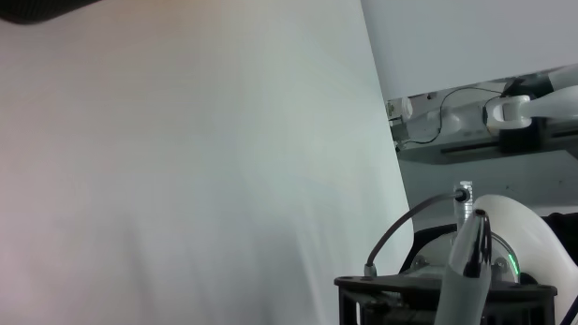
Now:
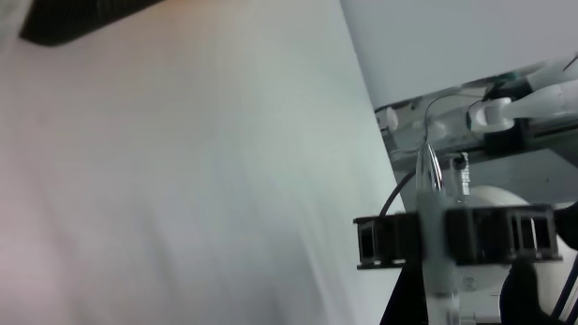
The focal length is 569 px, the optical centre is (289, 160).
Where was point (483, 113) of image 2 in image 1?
[501, 110]
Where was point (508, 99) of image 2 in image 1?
[527, 97]
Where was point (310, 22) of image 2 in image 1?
[323, 7]
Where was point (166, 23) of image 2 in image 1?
[161, 4]
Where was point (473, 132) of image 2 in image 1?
[489, 128]
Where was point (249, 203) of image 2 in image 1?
[240, 200]
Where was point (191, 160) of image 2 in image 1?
[178, 153]
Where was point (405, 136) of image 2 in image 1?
[418, 125]
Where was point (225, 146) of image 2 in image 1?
[218, 139]
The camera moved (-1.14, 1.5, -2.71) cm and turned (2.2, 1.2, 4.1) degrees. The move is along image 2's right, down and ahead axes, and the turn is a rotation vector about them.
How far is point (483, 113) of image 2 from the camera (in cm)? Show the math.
Match in image 1: (501, 110)
Lens distortion: small
With the camera's turn undone = (501, 110) rotated by (-2.2, -1.2, -4.1) degrees = (484, 118)
Shift in y = 118 − 113 = 5 px, too small to triangulate
Estimated depth ≈ 176.6 cm
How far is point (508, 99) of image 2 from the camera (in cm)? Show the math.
Match in image 1: (527, 97)
Lens distortion: small
With the camera's turn undone = (527, 97) rotated by (-2.2, -1.2, -4.1) degrees = (508, 103)
Shift in y = 103 − 99 = 4 px, too small to triangulate
Estimated depth ≈ 177.4 cm
